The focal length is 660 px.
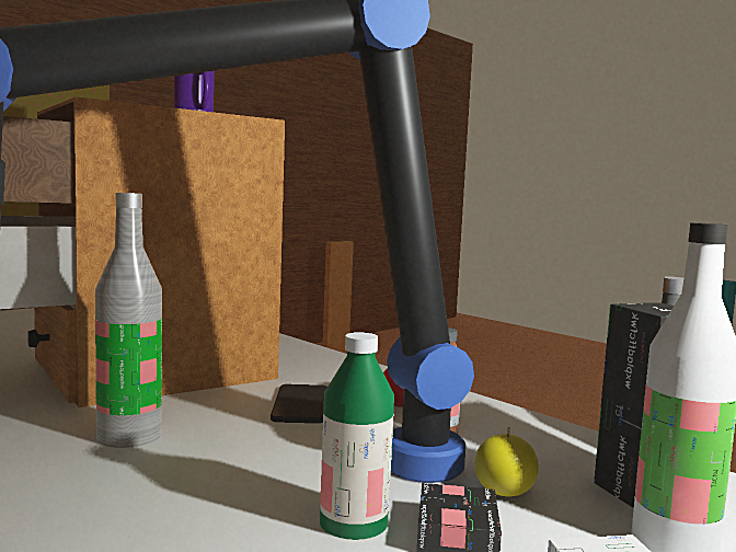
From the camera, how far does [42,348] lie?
1.077m

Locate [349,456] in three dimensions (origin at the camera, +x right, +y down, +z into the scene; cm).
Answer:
(-1.6, 16.2, 59.3)

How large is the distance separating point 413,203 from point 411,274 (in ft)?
0.250

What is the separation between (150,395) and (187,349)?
0.205 meters

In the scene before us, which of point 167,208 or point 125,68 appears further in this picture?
point 167,208

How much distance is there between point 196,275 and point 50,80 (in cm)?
47.3

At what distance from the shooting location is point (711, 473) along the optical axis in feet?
1.867

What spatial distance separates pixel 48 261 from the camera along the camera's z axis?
34.85 inches

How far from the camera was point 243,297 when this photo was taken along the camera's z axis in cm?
104.5

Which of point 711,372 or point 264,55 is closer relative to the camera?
point 711,372

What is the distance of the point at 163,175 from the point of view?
37.34 inches

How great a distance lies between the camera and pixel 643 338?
0.671m

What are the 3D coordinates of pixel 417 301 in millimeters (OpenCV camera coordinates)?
(54, 28, 711)

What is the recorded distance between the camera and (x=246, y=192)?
40.36 inches

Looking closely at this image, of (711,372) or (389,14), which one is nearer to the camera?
(711,372)

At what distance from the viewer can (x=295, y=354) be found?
4.159 feet

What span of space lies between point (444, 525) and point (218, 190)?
0.619 metres
